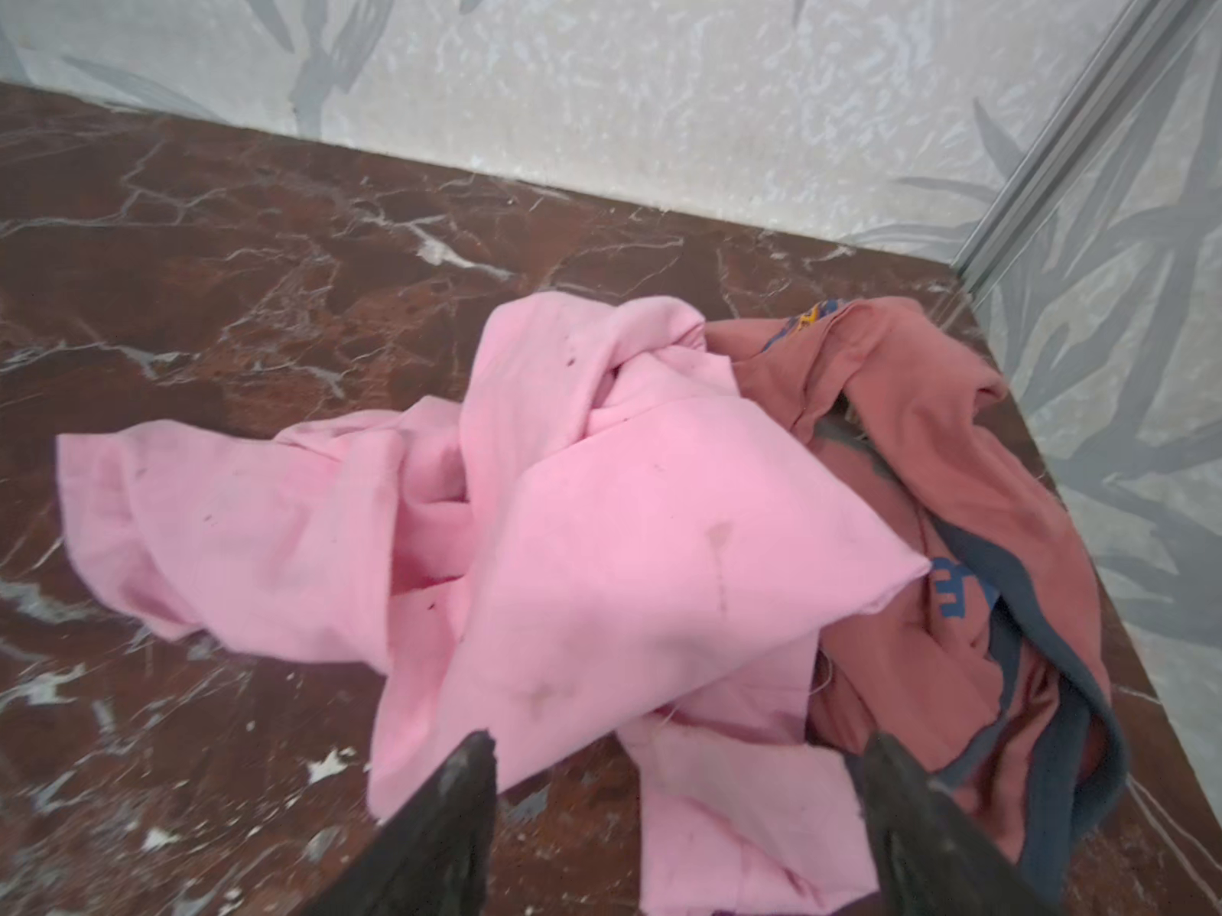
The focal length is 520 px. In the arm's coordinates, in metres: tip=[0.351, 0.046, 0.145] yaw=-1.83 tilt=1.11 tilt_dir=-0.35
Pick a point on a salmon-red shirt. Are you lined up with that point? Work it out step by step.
Salmon-red shirt: pixel (951, 444)
Going straight down, the gripper lands at: (607, 815)
Error right in the picture ≈ 0.140 m
Error up in the picture ≈ 0.125 m
Picture right, in the arm's axes = (cos(yaw), sin(yaw)) = (cos(-1.83), sin(-1.83)) = (-0.256, -0.967)
Picture up, in the arm's axes = (-sin(yaw), cos(yaw)) = (0.967, -0.256)
Move = error right × picture right + error up × picture up = 0.140 × (-0.256, -0.967) + 0.125 × (0.967, -0.256) = (0.085, -0.167) m
Goal = tip + move = (0.351, 0.046) + (0.085, -0.167) = (0.436, -0.121) m
Length of the move = √(0.085² + (-0.167)²) = 0.187 m
Lined up (within 0.02 m)? 0.187 ≥ 0.02, so no
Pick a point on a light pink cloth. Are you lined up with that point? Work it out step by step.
Light pink cloth: pixel (592, 538)
Going straight down, the gripper lands at: (607, 815)
Error right in the picture ≈ -0.016 m
Error up in the picture ≈ 0.067 m
Picture right, in the arm's axes = (cos(yaw), sin(yaw)) = (cos(-1.83), sin(-1.83)) = (-0.256, -0.967)
Picture up, in the arm's axes = (-sin(yaw), cos(yaw)) = (0.967, -0.256)
Move = error right × picture right + error up × picture up = -0.016 × (-0.256, -0.967) + 0.067 × (0.967, -0.256) = (0.069, -0.002) m
Goal = tip + move = (0.351, 0.046) + (0.069, -0.002) = (0.420, 0.044) m
Length of the move = √(0.069² + (-0.002)²) = 0.069 m
Lined up (within 0.02 m)? 0.069 ≥ 0.02, so no
